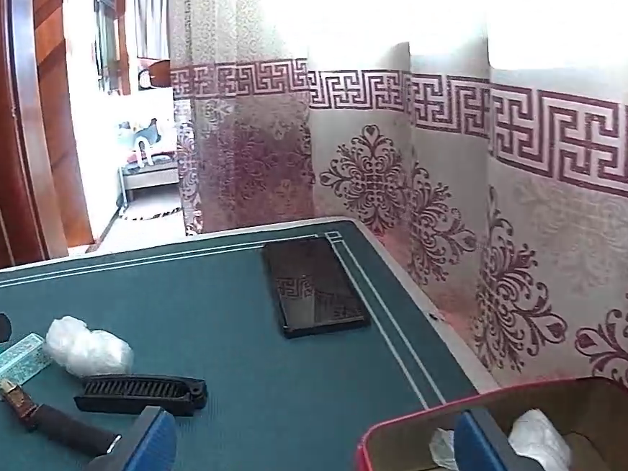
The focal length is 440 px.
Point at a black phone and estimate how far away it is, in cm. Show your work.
Location: (312, 289)
Edges: (273, 296), (347, 275)
Apparent span = sqrt((347 - 273)^2 + (296 - 275)^2) = 77 px
Real span ≈ 7.7 cm
Depth = focal length * real span / apparent span = 440 * 7.7 / 77 = 44.0 cm
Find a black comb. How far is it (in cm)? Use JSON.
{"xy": [104, 394], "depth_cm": 29.6}
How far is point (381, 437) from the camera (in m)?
0.220
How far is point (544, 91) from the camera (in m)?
0.198
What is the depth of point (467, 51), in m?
0.294
